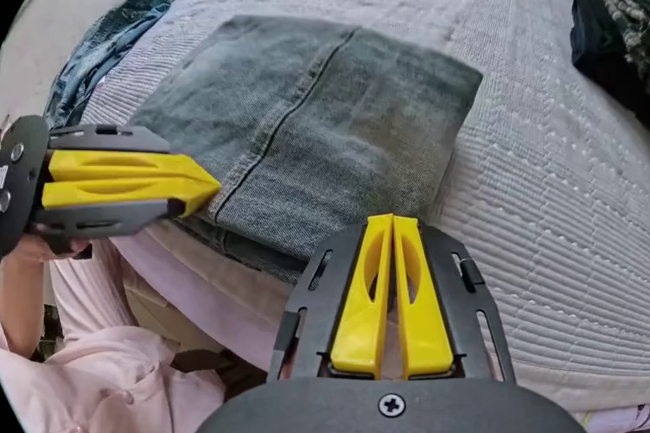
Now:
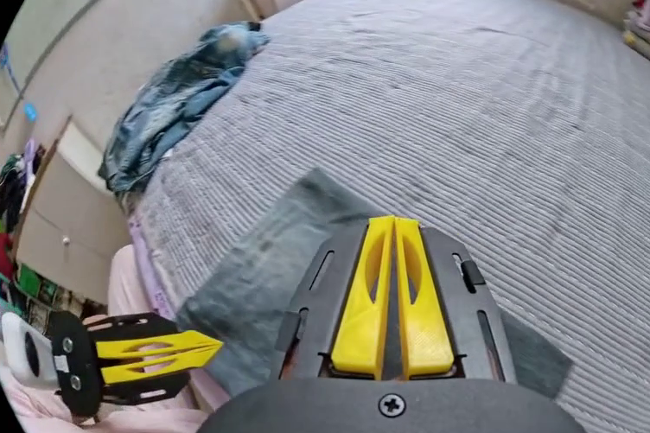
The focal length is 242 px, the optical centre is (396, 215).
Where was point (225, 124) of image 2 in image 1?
[154, 39]
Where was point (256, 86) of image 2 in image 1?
[181, 11]
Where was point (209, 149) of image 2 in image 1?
[140, 58]
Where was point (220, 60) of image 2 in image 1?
[148, 3]
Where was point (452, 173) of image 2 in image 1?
[353, 15]
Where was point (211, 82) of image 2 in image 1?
[139, 21]
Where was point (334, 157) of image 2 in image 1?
hidden
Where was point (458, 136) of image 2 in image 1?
out of view
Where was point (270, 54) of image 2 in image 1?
out of view
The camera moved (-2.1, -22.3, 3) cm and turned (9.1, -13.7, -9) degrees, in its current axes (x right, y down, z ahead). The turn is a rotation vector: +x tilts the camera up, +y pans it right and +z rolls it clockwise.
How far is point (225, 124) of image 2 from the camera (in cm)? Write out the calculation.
In image 1: (154, 39)
Lens distortion: too large to triangulate
Estimated depth: about 45.4 cm
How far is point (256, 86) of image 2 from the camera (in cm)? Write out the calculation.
In image 1: (181, 11)
Lens distortion: too large to triangulate
Estimated depth: about 52.5 cm
